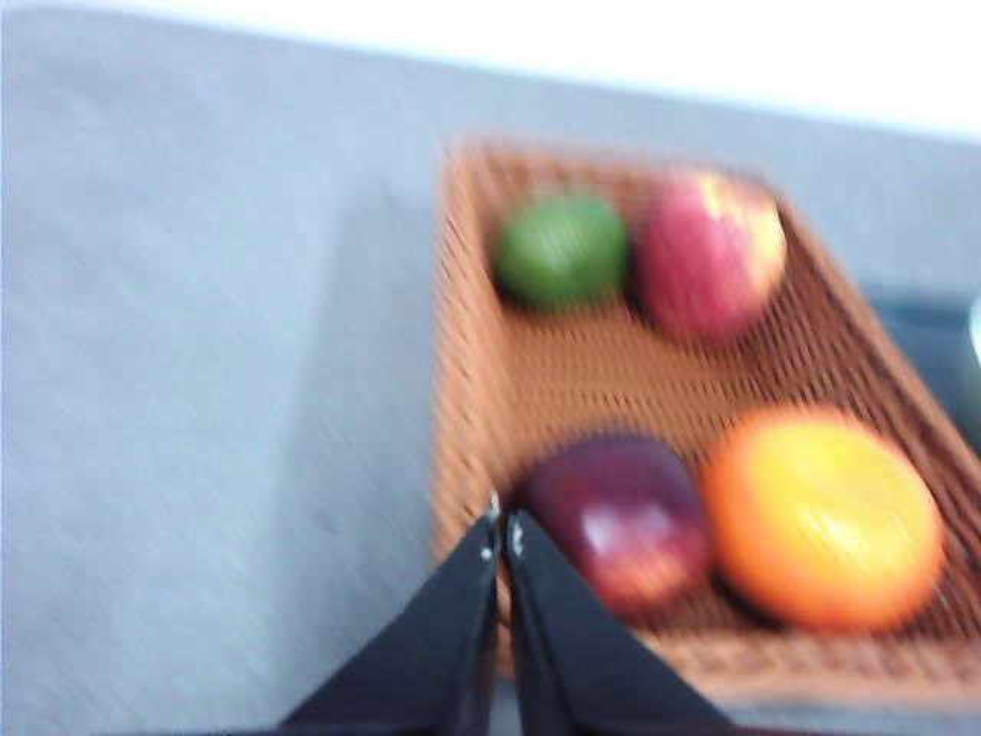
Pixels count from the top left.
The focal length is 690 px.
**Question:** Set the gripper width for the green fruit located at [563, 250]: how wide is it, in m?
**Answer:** about 0.073 meters

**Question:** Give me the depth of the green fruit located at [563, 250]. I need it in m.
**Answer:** about 0.332 meters

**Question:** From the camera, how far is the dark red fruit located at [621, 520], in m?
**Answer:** about 0.204 meters

